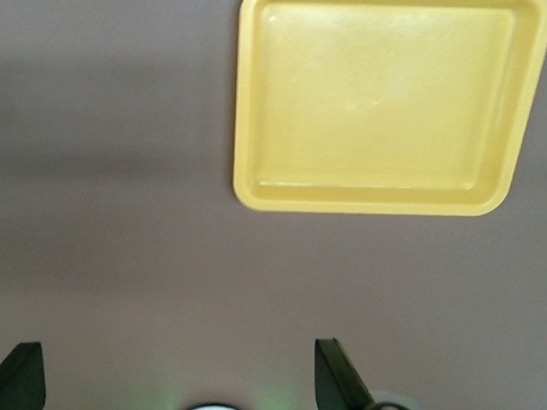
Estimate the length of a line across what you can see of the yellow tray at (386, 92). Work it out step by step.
Physical size ≈ 33.2 cm
Edges: (237, 93), (531, 100)
Size in pixels = √((531 - 237)² + (100 - 93)²) = 294 px
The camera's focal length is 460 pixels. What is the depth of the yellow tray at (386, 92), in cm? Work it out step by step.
Depth = focal length × physical size / size in pixels = 460 × 33.2 / 294 = 51.9 cm
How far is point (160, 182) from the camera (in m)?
0.58
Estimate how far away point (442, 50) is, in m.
0.52
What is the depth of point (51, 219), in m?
0.60
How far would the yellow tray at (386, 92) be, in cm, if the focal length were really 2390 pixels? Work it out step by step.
Depth = focal length × physical size / size in pixels = 2390 × 33.2 / 294 = 269.9 cm
